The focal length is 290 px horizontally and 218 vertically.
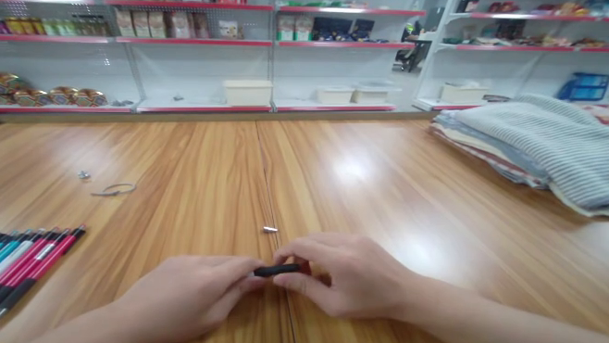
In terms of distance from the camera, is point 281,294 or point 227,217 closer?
point 281,294

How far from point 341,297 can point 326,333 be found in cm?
5.1

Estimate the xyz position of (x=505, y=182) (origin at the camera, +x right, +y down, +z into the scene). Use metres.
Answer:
(0.332, 0.025, 0.510)

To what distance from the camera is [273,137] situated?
0.637m

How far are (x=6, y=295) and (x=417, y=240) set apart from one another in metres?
0.422

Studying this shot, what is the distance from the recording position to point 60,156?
48.5 cm

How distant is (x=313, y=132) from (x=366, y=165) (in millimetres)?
196

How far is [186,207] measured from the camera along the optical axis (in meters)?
0.377

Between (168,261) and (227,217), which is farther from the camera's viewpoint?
(227,217)

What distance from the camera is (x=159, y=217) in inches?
13.89

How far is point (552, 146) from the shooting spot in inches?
18.64

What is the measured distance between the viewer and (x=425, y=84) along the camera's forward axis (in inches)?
121.78

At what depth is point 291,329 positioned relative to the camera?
0.772 ft

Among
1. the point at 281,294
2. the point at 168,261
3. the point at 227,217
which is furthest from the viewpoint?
the point at 227,217

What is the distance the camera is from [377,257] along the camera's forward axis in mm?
239

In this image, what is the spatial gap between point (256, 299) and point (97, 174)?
14.69 inches

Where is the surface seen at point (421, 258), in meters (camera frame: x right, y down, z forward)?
(0.128, 0.127, 0.326)

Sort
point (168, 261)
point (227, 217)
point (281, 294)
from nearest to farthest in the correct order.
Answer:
point (168, 261)
point (281, 294)
point (227, 217)

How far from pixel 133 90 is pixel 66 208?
2754 mm

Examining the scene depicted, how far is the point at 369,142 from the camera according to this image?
0.646 metres

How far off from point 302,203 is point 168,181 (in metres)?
0.216

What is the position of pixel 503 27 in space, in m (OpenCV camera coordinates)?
(1.713, -1.656, 2.708)
